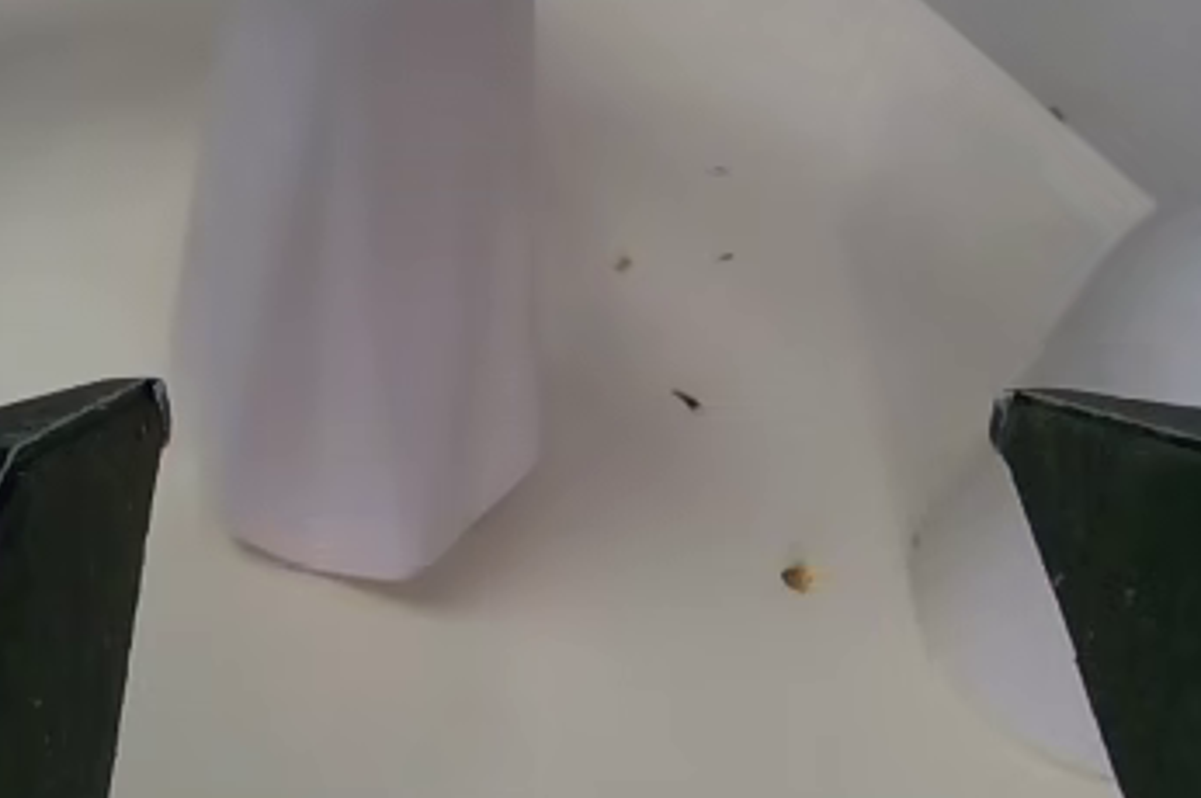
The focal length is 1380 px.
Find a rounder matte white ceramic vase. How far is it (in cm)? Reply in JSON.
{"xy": [355, 272], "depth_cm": 23.3}
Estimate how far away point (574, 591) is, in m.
0.312
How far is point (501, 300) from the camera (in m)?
0.250
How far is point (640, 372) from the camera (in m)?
0.357
